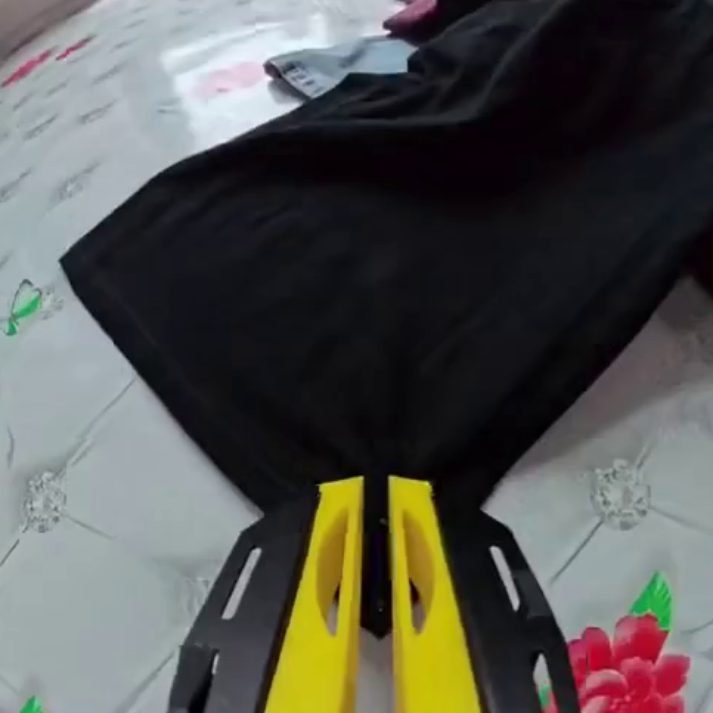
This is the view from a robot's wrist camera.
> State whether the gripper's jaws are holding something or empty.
Holding black fabric
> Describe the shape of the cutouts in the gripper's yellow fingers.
Elongated, rounded ovals
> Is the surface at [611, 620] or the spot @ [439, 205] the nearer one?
the surface at [611, 620]
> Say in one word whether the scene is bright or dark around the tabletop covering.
Bright
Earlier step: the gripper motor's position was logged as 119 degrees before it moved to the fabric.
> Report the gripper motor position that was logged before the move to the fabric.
119 degrees
